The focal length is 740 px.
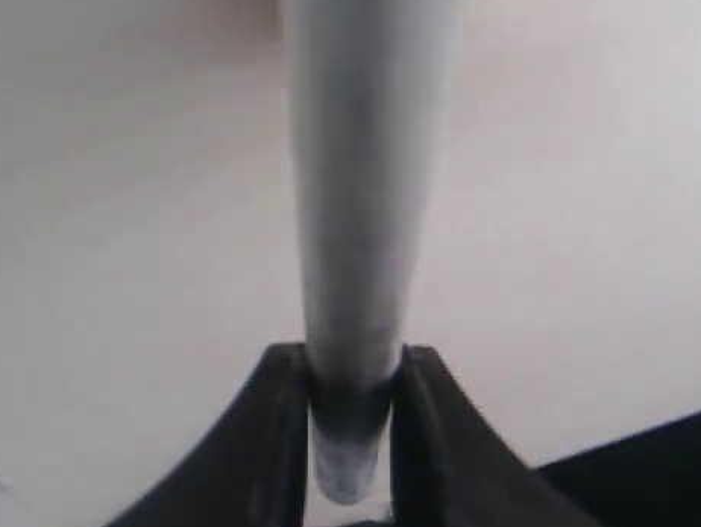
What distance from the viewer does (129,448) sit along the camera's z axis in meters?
0.30

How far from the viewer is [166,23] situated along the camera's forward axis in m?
0.29

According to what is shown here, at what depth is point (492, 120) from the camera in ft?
1.03

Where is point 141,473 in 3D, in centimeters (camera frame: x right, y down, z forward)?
(-8.2, 8.2, 30.5)

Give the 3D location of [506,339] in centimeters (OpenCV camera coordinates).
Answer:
(6.6, 3.2, 32.0)

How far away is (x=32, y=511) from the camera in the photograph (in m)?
0.30

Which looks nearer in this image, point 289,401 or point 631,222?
point 289,401

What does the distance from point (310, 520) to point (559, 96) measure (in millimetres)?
204

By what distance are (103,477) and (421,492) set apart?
0.24 meters

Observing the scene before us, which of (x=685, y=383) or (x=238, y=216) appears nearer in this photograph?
(x=238, y=216)

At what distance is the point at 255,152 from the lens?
0.989 ft

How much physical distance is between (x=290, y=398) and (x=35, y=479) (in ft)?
0.79

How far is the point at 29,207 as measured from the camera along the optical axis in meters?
0.29

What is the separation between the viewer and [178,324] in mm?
302

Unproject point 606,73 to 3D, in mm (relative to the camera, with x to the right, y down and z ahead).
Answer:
(110, -82, 317)

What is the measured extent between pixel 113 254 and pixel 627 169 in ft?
0.71

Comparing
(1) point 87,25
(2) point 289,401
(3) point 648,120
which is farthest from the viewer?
(3) point 648,120

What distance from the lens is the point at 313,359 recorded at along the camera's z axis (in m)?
0.10

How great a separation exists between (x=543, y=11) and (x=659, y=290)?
0.427 feet

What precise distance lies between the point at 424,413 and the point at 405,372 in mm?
12

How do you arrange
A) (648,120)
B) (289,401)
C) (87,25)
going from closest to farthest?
(289,401), (87,25), (648,120)

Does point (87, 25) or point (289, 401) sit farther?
point (87, 25)

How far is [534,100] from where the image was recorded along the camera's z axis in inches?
12.37
